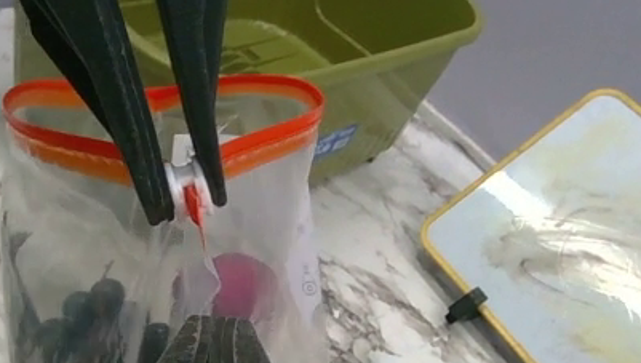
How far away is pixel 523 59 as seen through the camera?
0.775m

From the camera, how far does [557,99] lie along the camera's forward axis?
75.6 cm

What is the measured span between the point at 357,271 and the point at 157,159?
0.441 m

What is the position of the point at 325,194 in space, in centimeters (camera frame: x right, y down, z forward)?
(0.3, 1.3, 65.5)

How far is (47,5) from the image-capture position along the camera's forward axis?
0.149 meters

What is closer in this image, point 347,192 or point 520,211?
point 520,211

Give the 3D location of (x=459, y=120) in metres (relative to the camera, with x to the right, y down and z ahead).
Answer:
(0.161, -0.070, 0.849)

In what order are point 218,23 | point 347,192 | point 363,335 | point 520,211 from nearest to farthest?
1. point 218,23
2. point 363,335
3. point 520,211
4. point 347,192

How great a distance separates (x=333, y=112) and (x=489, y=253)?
18.1 cm

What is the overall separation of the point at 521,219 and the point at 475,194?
0.045 metres

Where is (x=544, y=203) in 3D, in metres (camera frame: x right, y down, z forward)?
(0.184, 0.020, 0.596)

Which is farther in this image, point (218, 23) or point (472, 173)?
point (472, 173)

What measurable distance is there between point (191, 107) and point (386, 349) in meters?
0.407

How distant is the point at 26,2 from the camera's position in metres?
0.183

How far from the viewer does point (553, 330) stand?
1.803ft

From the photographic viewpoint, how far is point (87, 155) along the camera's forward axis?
0.192 metres

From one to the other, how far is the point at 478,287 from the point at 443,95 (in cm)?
34.2

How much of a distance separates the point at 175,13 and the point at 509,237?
1.577ft

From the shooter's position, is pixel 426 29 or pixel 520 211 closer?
pixel 520 211

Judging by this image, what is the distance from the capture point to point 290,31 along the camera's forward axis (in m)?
0.803

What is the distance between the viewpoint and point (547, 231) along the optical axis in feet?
1.919

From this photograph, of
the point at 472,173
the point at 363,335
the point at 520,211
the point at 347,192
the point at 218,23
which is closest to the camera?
the point at 218,23

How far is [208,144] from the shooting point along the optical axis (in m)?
0.167
